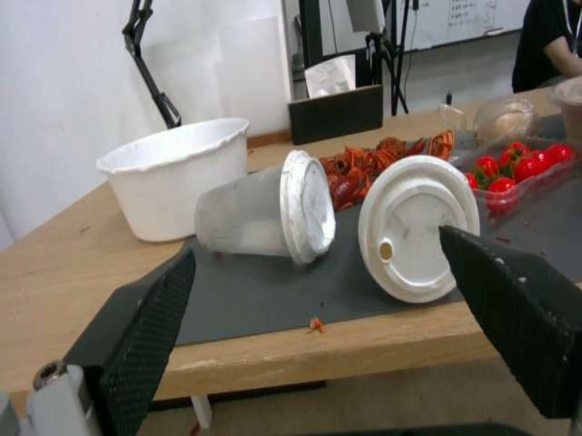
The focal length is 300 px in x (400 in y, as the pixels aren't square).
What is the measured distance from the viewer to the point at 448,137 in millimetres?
471

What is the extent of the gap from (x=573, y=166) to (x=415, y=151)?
0.190 meters

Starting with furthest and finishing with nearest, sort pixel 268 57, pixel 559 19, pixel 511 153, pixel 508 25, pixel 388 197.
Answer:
pixel 508 25 → pixel 559 19 → pixel 268 57 → pixel 511 153 → pixel 388 197

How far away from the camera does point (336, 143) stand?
0.690 meters

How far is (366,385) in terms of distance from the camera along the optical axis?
1.112 m

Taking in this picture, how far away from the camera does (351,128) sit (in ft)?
2.384

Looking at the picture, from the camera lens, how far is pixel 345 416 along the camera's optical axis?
1.035m

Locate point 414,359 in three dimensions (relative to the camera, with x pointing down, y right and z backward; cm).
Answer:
(8.1, 9.8, -22.7)

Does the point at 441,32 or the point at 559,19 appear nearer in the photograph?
the point at 559,19

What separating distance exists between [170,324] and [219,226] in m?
0.234

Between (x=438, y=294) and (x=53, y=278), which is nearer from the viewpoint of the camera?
(x=438, y=294)

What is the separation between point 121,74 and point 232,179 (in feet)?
1.859

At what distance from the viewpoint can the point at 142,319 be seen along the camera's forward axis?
8.3cm

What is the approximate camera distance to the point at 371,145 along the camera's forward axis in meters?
0.630

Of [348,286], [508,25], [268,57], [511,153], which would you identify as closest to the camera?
[348,286]

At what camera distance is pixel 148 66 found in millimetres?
781

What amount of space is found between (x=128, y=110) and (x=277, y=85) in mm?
421

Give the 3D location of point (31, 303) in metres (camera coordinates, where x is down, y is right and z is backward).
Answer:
(0.077, -0.319, -0.360)

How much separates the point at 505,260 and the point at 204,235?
0.309m

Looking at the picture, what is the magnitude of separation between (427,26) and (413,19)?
0.444ft

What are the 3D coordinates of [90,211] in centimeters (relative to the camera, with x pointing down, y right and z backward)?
(-1.4, -39.9, -58.5)

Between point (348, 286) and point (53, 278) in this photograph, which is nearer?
point (348, 286)

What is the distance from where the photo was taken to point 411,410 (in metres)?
1.015
